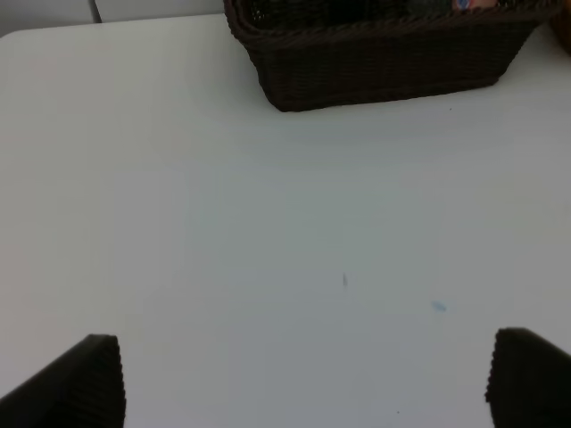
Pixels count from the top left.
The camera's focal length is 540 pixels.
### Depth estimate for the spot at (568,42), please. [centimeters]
57.3 centimetres.

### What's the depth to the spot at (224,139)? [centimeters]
51.8 centimetres.

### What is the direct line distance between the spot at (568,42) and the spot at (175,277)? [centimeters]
46.9 centimetres.

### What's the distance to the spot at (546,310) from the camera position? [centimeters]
41.1 centimetres.

